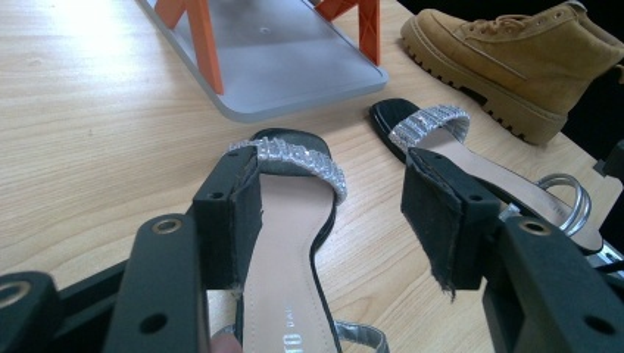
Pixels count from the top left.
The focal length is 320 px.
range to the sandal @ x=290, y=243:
209 mm
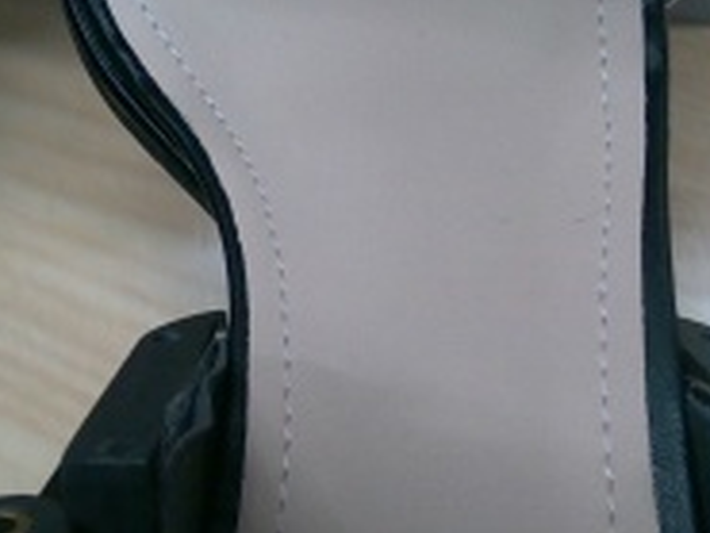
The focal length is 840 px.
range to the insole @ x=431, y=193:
87 mm
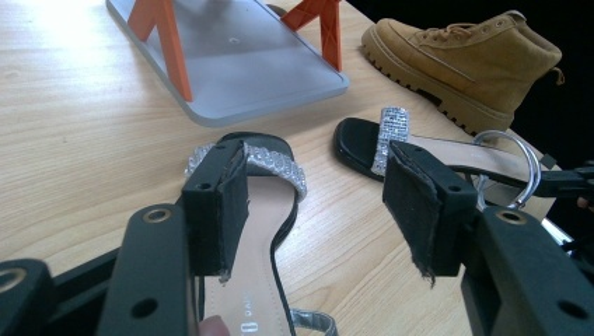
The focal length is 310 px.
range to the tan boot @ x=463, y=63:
436 mm
